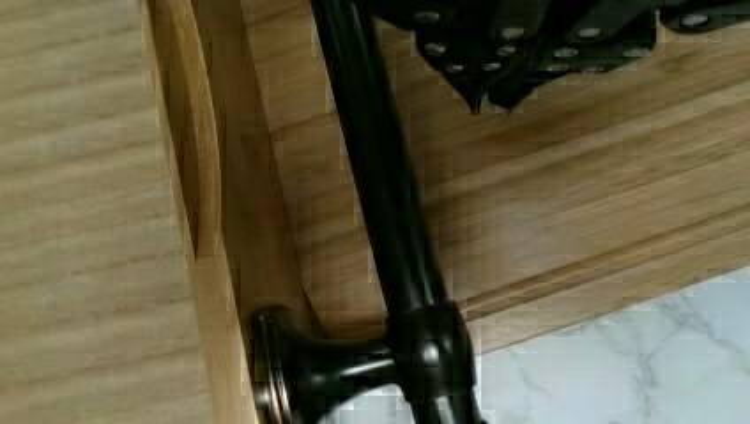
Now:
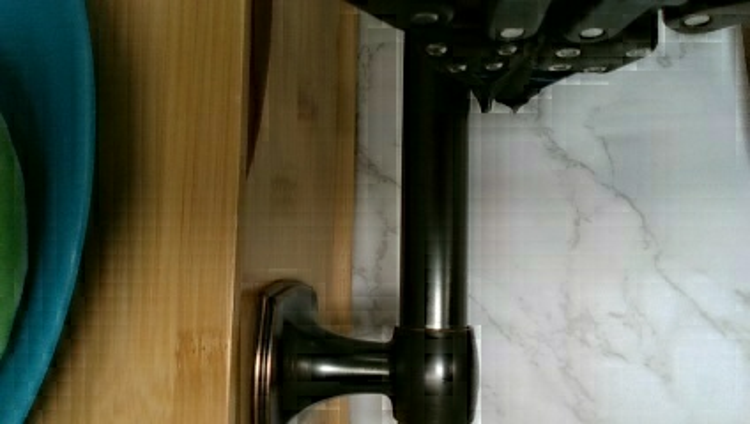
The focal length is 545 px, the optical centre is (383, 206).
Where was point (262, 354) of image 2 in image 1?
moved
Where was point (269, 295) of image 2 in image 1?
on the gripper
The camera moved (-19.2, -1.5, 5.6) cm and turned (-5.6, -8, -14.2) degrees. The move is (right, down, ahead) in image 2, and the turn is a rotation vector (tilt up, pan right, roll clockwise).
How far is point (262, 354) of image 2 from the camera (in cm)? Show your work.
Match in image 1: it moved, so can't triangulate
Depth ≈ 13.7 cm
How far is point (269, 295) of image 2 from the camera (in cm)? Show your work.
Match in image 1: it moves with the camera, so can't triangulate
Depth ≈ 14.5 cm
